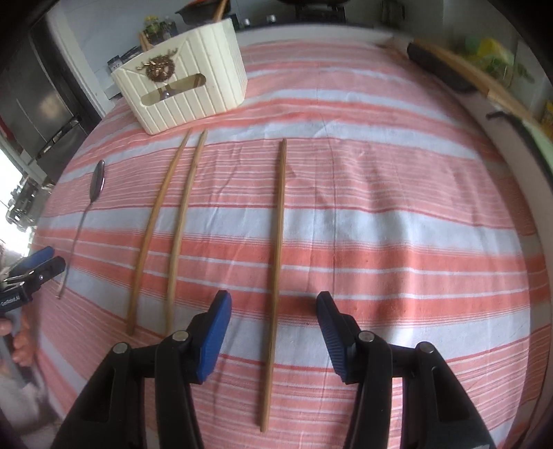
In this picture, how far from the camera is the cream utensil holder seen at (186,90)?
~19.6 cm
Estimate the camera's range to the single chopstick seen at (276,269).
~13.5 cm
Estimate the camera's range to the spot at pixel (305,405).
~9.5 cm
